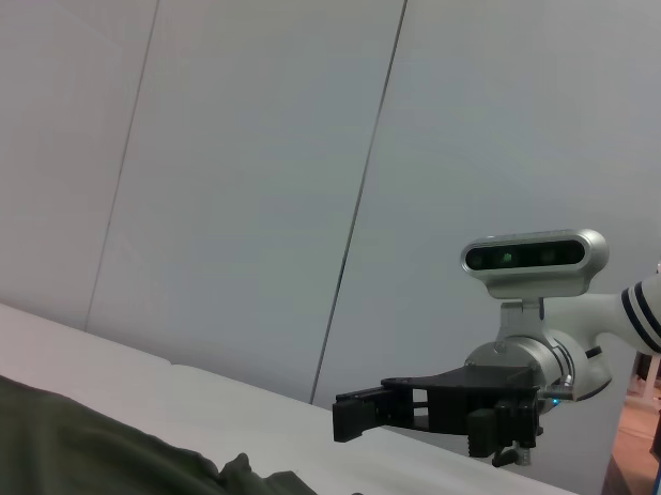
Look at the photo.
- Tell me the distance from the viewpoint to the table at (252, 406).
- 79.4 centimeters.
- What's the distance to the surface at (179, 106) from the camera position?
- 95.6 centimeters.
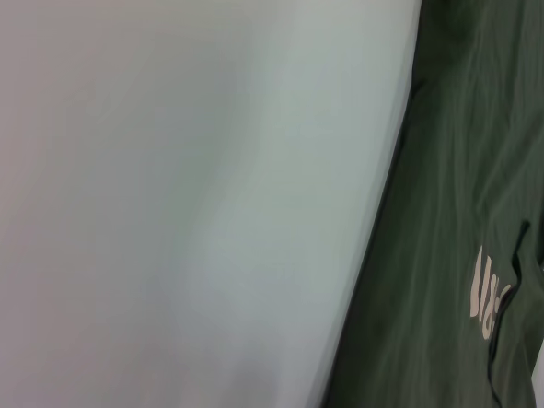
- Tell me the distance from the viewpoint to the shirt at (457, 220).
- 28.2 centimeters.
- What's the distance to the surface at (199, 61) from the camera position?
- 13.3 centimeters.
